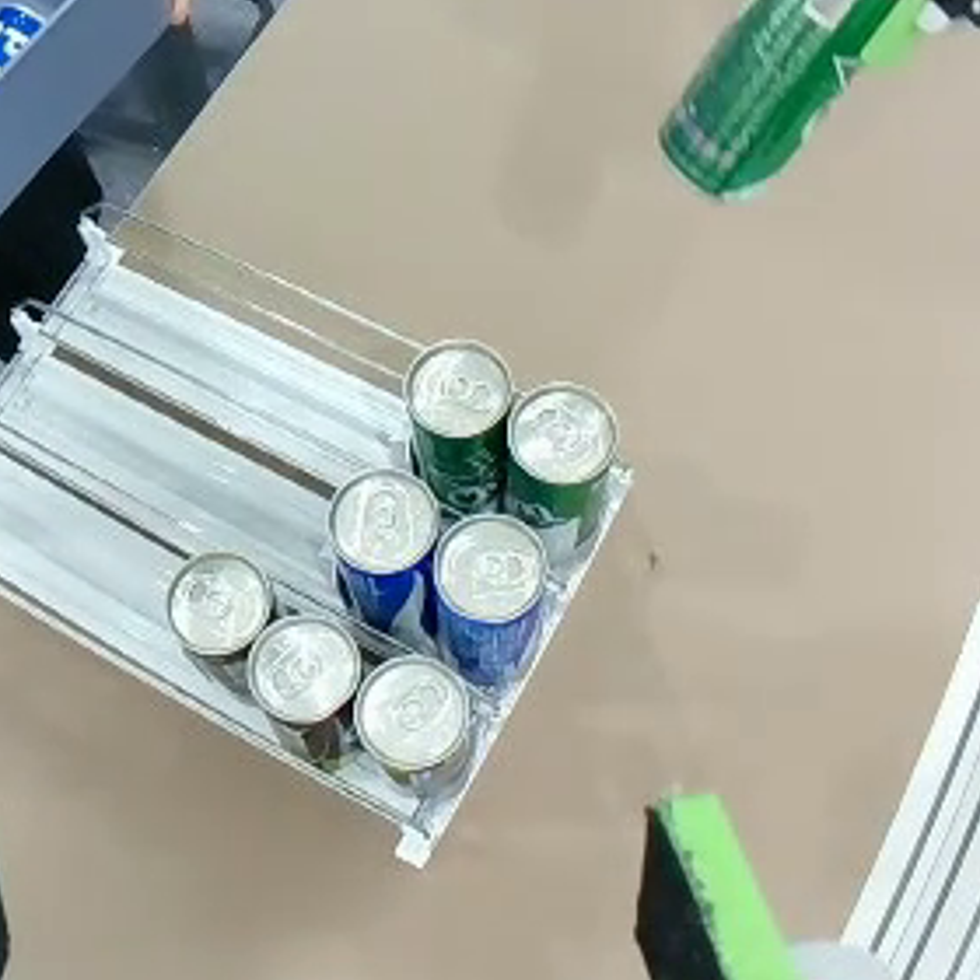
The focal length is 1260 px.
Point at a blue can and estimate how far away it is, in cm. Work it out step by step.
Pixel: (495, 554)
Opposite edges: (439, 602), (540, 602)
Size in pixels = 540 - 439 = 101 px
True size ≈ 4.5 cm
Depth = focal length * true size / size in pixels = 1260 * 4.5 / 101 = 56.1 cm
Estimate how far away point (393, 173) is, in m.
0.82
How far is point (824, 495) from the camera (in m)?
0.70
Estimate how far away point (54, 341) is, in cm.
79.2
